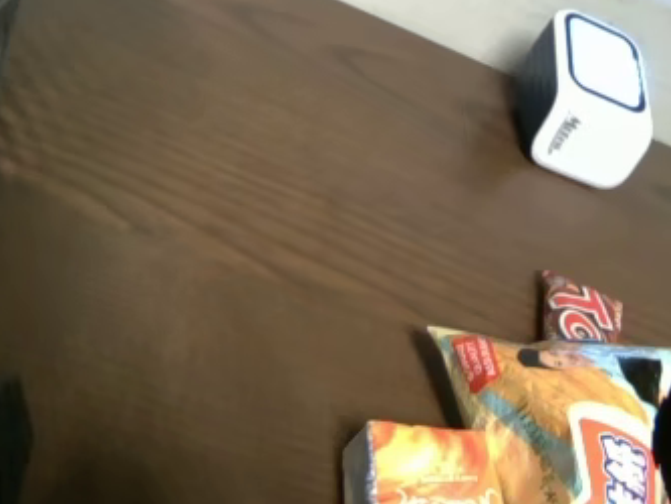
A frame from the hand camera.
Compute the distance from the fingertips to the red-brown candy wrapper near (581, 311).
It's 31.2 cm.
Estimate the gripper-frame move that brings the fingertips to the packet near (420, 480).
Move 2.9 cm right, 11.9 cm down and 8.6 cm forward.
